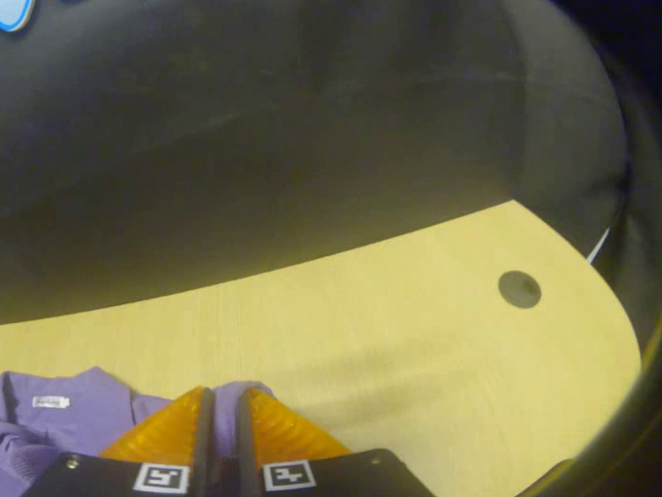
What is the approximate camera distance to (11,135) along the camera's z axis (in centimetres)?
13.2

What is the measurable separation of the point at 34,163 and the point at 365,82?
30.4 centimetres

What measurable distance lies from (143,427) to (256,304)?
210mm

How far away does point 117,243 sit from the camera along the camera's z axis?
0.785 feet

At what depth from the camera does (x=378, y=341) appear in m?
0.246

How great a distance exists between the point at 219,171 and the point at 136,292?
18.9 centimetres

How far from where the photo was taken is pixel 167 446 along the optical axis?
0.069m

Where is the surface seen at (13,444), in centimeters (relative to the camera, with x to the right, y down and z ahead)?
(-24.4, 20.6, 9.3)

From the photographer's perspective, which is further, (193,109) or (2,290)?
(2,290)

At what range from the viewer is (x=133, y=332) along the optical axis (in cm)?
25.7

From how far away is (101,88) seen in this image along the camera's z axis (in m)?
0.149

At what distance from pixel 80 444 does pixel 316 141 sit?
362mm

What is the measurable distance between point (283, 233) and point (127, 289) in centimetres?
19.0

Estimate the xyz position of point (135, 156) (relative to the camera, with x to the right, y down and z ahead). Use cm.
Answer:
(-15.1, -8.8, 19.6)

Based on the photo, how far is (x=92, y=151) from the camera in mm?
177

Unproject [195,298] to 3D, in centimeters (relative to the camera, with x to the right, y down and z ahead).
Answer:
(-14.3, 6.2, 29.7)

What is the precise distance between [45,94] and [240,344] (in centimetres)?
30.3

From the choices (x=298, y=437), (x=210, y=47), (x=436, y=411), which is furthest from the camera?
(x=436, y=411)

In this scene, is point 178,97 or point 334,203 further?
point 334,203

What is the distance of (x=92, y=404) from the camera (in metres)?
0.166

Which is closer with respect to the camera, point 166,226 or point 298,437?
point 298,437

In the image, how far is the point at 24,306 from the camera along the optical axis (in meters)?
0.239

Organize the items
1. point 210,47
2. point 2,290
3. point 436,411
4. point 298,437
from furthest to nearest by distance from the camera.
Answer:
point 2,290, point 436,411, point 210,47, point 298,437
